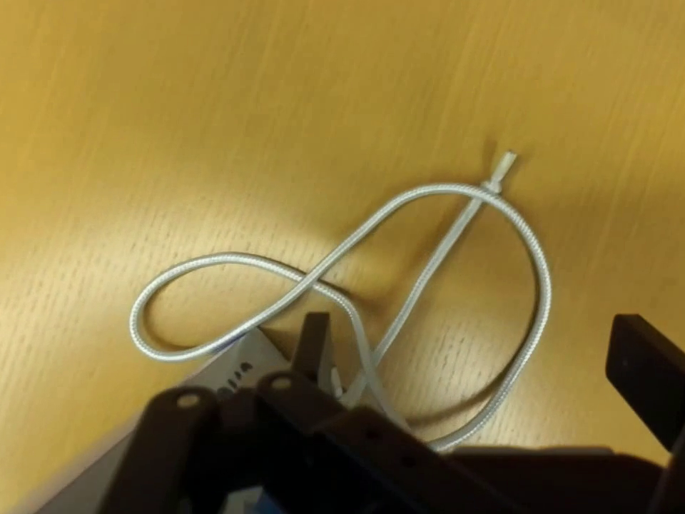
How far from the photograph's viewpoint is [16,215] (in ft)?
0.98

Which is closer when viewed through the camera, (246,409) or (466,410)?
(246,409)

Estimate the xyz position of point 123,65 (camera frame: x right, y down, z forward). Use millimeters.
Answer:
(-119, -105, 294)

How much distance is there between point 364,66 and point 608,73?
0.437ft

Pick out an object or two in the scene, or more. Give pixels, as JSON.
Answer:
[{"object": "rope", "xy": [542, 285]}]

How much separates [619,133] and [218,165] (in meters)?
0.22

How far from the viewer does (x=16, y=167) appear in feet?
0.98

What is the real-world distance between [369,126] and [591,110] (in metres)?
0.12

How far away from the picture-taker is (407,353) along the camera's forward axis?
288mm

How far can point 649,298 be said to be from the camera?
0.28m

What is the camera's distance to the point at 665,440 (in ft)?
0.42

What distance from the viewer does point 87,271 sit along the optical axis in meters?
0.30

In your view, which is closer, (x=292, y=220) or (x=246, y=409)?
(x=246, y=409)

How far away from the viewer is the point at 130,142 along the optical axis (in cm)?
29.5

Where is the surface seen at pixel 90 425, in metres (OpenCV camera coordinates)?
(-0.140, 0.094, 0.300)

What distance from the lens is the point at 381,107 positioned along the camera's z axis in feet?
0.94

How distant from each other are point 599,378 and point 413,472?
0.790ft
